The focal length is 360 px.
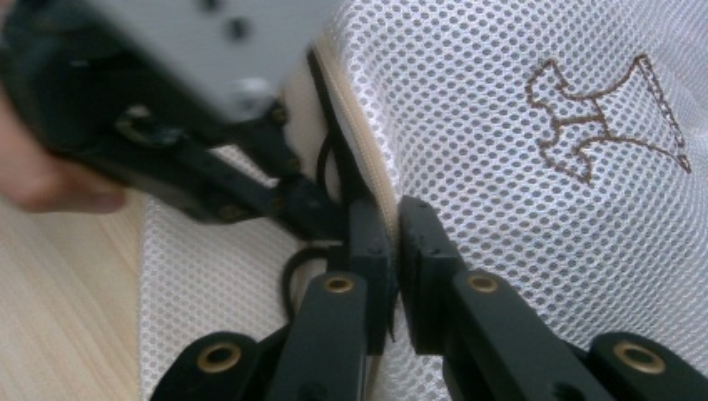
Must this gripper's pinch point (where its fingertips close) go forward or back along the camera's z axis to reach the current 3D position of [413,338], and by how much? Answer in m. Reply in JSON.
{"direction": "back", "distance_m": 0.032}

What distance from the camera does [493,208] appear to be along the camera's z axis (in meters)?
0.135

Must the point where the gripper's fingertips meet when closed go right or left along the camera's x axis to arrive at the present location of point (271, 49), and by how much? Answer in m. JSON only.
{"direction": "left", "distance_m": 0.026}

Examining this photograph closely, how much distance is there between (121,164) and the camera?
0.348 feet

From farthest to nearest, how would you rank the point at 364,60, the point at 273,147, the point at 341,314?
the point at 273,147 > the point at 364,60 > the point at 341,314

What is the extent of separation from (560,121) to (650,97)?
62mm

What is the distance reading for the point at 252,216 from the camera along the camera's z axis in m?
0.145

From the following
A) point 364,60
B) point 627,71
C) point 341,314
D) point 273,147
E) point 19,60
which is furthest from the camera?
point 627,71

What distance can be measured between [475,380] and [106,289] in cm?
18.3

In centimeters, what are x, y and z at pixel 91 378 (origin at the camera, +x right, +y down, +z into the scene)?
(-11.9, 8.1, 16.4)

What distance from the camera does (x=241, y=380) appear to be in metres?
0.052

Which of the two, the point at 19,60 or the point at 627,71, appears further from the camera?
the point at 627,71

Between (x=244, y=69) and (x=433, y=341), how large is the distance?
6.9 centimetres

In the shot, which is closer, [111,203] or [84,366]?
[111,203]

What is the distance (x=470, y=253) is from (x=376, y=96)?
64 millimetres

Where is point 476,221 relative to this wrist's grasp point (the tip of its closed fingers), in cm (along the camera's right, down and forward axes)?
(3.6, 0.1, 2.1)

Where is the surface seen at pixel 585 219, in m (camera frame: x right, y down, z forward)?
(0.092, 0.008, 0.143)

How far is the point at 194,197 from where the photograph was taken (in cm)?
12.5

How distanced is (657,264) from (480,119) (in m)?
0.104

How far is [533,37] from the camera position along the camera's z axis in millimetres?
156

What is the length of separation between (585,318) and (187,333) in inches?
6.85

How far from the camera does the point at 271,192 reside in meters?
0.146

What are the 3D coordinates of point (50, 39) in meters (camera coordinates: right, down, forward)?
(-0.074, -0.039, 0.088)

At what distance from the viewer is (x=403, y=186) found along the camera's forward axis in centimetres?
12.7

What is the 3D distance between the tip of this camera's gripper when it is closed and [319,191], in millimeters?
53

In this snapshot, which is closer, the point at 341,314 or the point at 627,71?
the point at 341,314

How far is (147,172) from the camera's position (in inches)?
4.39
